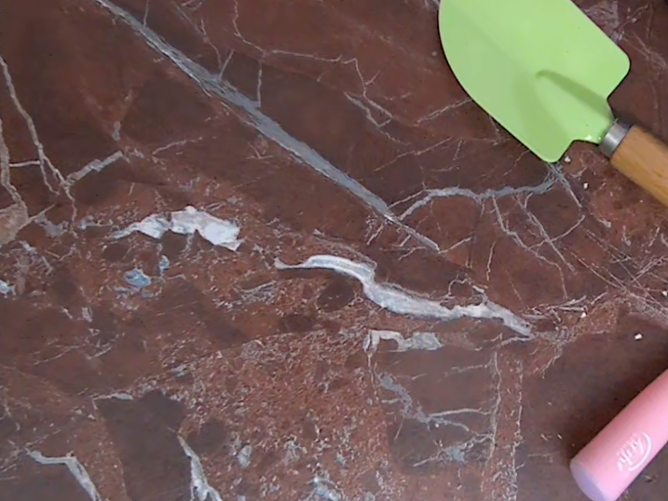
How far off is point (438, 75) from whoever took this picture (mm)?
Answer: about 313 millimetres
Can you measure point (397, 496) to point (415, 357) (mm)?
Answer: about 62 millimetres
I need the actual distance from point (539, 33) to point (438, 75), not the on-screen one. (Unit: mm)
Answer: about 56 millimetres
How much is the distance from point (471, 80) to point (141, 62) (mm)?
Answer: about 155 millimetres
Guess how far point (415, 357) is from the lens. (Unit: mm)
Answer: about 299 millimetres
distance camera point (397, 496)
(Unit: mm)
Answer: about 292 millimetres
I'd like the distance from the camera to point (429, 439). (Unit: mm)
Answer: about 294 millimetres
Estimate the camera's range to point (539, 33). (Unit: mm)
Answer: about 307 millimetres
